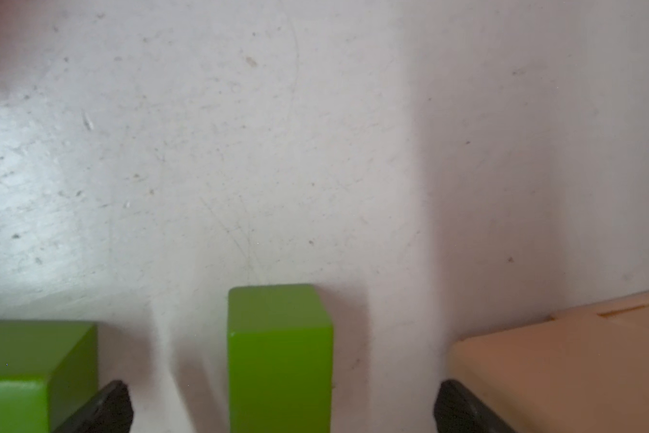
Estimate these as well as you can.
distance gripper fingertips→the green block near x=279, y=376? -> 0.9 cm
